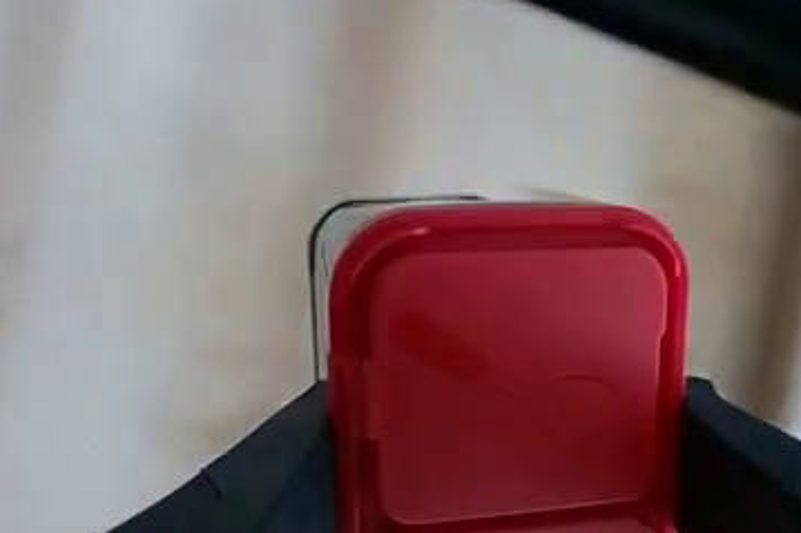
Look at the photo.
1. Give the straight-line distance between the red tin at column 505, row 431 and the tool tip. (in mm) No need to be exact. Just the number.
22
